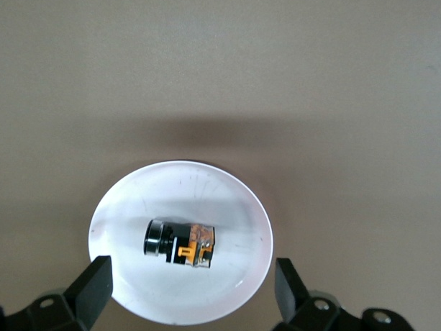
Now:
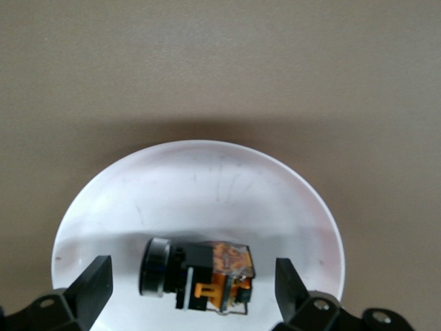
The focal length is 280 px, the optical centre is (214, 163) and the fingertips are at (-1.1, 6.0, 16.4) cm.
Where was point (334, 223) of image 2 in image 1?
[267, 218]
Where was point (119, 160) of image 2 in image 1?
[133, 172]
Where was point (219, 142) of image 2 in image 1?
[196, 162]
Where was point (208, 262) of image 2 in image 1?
[187, 235]
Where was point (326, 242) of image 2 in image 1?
[264, 228]
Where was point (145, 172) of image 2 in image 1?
[149, 178]
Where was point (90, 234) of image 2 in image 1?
[112, 216]
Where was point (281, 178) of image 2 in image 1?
[236, 185]
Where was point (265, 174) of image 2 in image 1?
[226, 181]
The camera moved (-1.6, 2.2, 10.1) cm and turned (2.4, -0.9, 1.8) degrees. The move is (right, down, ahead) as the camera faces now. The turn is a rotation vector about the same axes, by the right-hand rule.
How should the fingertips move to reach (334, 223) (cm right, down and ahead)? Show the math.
Same point in image 1: (267, 218)
Lens distortion: small
Corrected for the turn = (267, 218) rotated by (-2.4, 0.9, -1.8) degrees = (274, 229)
Parallax in x = 274 - 334 = -60 px
Pixels from centre = 274 - 214 = 60 px
Depth = (focal length * move right - pixels from centre * move ahead) / parallax = (280 * (-1.6) - 60 * 10.1) / (-60) = (-448 - 606) / (-60) = -1054 / (-60) = 17.6 cm
Right of the camera = (x - centre x) * depth / focal length = (334 - 214) * 17.6 / 280 = 7.5 cm
Down from the camera = (y - centre y) * depth / focal length = (223 - 163) * 17.6 / 280 = 3.8 cm
From the fingertips = (right, down, depth) - fingertips = (7.5, 3.8, 17.6) - (-1.1, 6.0, 16.4) = (8.6, -2.2, 1.2) cm
Between the fingers? no
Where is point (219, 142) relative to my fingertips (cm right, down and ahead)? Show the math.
Same point in image 1: (196, 162)
Lens distortion: small
Corrected for the turn = (196, 162) rotated by (-2.4, 0.9, -1.8) degrees = (201, 174)
Parallax in y = 174 - 142 = 32 px
Pixels from centre = 174 - 163 = 11 px
Depth = (focal length * move down - pixels from centre * move ahead) / parallax = (280 * 2.2 - 11 * 10.1) / 32 = (616 - 111.1) / 32 = 504.9 / 32 = 15.8 cm
Right of the camera = (x - centre x) * depth / focal length = (219 - 214) * 15.8 / 280 = 0.3 cm
Down from the camera = (y - centre y) * depth / focal length = (142 - 163) * 15.8 / 280 = -1.2 cm
From the fingertips = (right, down, depth) - fingertips = (0.3, -1.2, 15.8) - (-1.1, 6.0, 16.4) = (1.4, -7.2, -0.6) cm
Between the fingers? no
